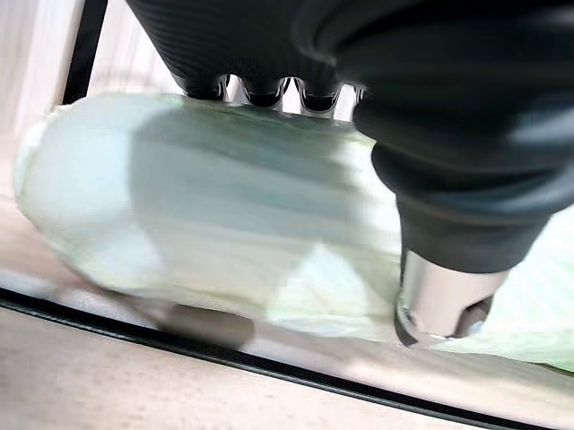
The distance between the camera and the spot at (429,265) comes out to 73 millimeters.
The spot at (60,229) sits 99 millimeters from the camera.
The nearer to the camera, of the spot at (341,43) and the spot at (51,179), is the spot at (341,43).
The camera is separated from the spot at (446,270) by 71 millimeters.
